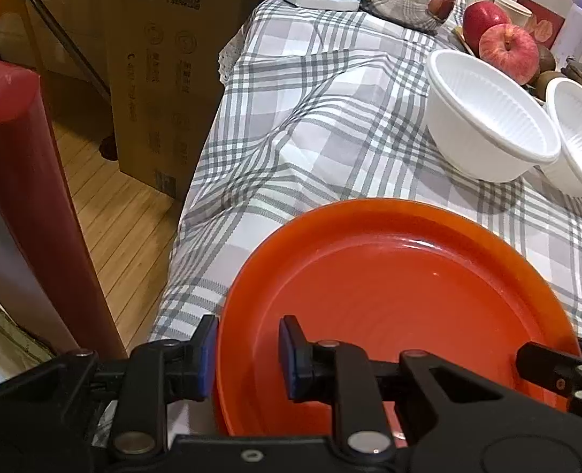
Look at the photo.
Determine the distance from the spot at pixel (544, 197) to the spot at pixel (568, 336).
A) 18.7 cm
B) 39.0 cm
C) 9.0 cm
A
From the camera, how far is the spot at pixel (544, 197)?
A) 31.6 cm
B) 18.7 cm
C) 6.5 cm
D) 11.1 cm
A
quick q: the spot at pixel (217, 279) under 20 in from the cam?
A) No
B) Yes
B
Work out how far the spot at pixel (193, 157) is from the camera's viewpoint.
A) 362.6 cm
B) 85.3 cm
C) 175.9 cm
B
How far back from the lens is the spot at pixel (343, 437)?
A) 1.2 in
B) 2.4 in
B
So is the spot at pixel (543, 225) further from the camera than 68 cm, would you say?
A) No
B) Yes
A
